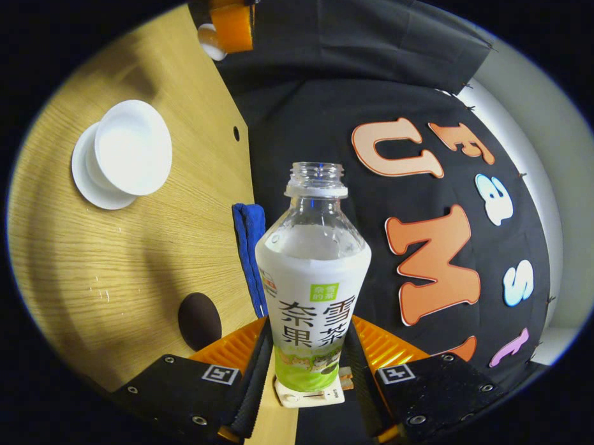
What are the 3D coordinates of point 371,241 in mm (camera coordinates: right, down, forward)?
(184, 53, 481)

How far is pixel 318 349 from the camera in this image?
0.285 ft

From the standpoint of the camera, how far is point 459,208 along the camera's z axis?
47.1cm

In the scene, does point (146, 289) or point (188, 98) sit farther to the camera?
point (188, 98)

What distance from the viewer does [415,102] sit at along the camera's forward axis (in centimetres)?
61.7

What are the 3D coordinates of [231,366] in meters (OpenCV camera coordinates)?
(-0.032, 0.075, 0.068)

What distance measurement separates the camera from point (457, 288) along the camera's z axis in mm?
400

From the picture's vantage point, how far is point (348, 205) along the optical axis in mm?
516

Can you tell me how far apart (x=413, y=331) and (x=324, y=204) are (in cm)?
53.4

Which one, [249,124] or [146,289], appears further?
[249,124]

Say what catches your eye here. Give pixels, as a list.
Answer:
- pale wall [560, 204]

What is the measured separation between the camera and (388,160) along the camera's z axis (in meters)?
0.54

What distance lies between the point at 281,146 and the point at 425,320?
0.70m

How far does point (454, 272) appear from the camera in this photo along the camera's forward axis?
16.37 inches

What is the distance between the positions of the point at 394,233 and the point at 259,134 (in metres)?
0.54

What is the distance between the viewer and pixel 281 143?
0.59m

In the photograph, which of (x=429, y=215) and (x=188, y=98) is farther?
(x=429, y=215)

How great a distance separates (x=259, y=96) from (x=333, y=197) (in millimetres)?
815
